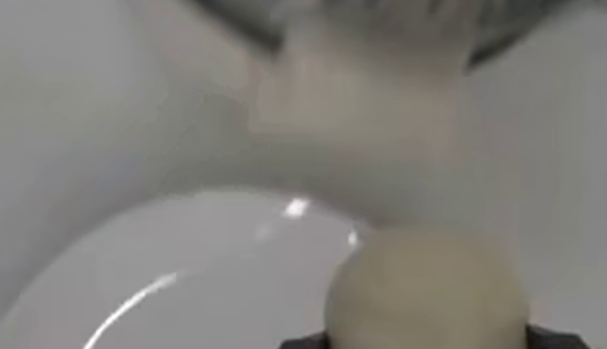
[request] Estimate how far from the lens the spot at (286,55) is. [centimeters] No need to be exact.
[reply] 28 cm
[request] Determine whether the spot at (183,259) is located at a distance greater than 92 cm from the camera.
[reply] no
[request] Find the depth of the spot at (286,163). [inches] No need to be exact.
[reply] 19 in
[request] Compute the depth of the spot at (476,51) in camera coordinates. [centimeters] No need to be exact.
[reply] 31 cm
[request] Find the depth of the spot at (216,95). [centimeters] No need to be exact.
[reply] 47 cm
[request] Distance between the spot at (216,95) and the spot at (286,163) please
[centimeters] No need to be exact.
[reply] 7 cm
